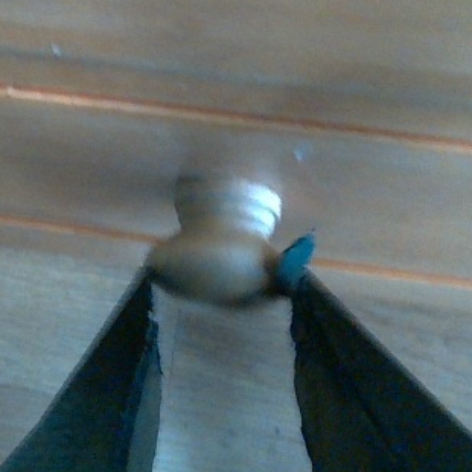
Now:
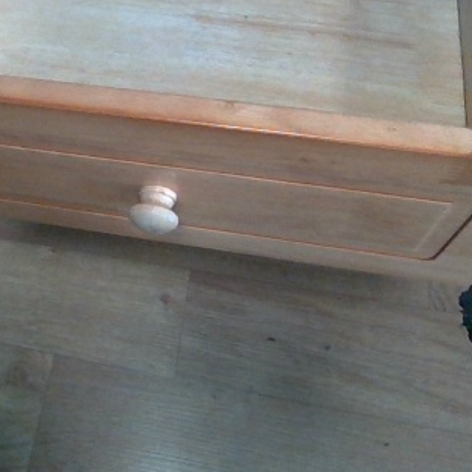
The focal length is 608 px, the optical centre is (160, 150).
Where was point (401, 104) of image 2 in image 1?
out of view
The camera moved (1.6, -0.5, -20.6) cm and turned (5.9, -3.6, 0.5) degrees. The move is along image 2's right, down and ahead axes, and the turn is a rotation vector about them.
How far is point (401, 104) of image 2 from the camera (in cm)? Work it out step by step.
Match in image 1: out of view, so can't triangulate
Depth ≈ 36.9 cm
